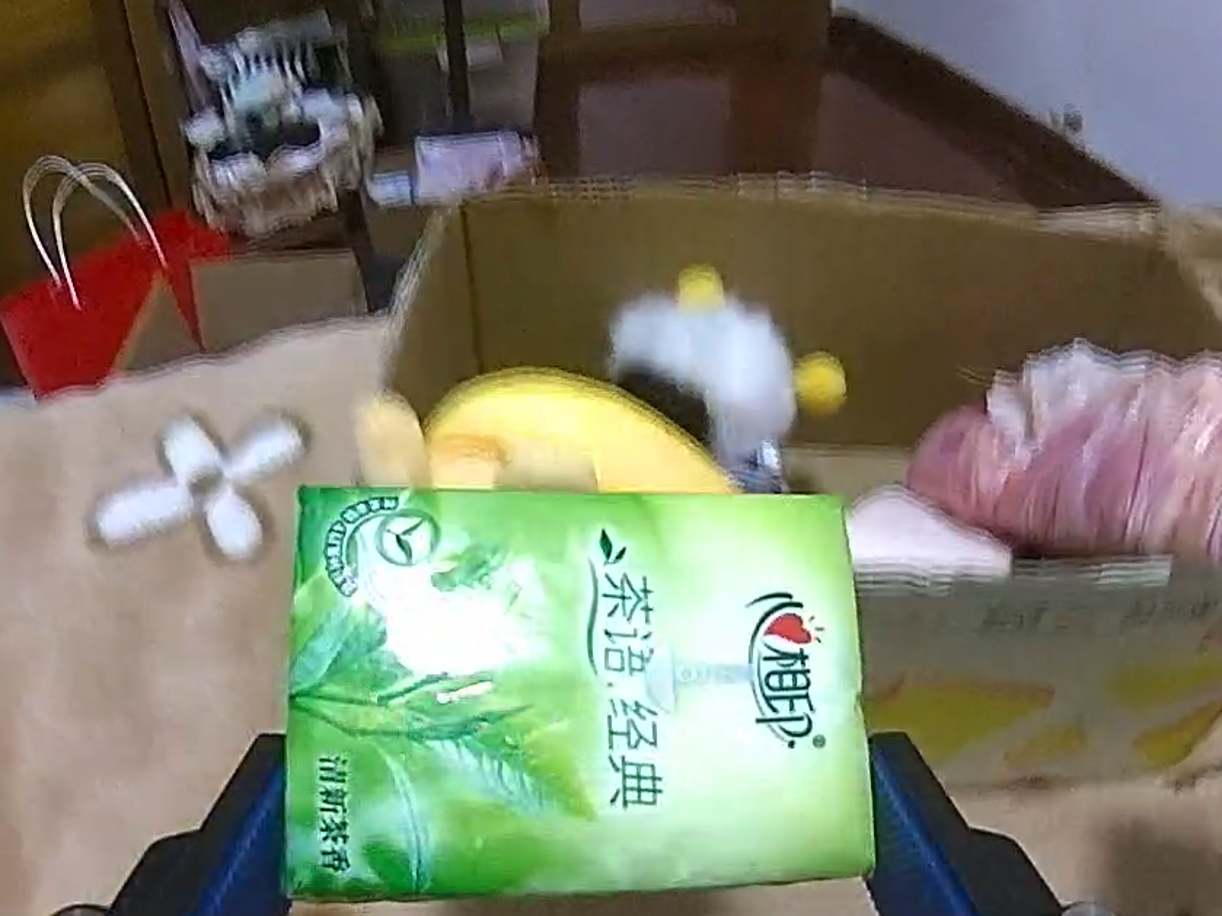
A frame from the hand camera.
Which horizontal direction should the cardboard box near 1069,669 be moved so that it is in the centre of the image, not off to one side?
left
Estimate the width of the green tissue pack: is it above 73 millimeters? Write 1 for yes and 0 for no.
0
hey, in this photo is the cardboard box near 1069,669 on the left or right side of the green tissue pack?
right
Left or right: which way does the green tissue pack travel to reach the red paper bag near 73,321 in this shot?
left
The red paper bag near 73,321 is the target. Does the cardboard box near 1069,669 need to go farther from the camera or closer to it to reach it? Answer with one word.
farther
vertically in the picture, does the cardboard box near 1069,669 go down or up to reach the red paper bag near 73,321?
up
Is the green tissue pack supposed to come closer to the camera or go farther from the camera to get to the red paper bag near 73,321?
farther
